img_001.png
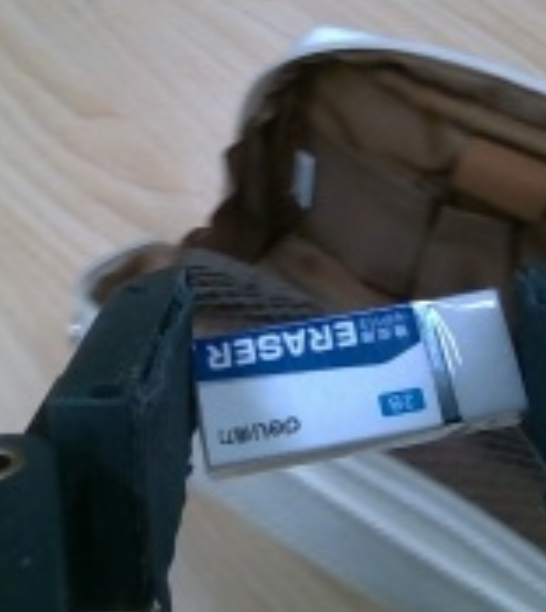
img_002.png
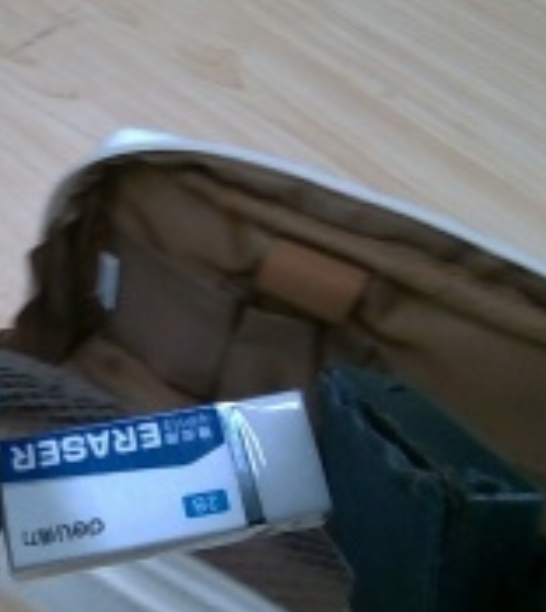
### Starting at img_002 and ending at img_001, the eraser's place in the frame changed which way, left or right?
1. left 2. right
2

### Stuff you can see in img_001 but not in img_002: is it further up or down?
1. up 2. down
2

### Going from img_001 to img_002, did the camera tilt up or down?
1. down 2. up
2

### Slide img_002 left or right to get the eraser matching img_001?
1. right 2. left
1

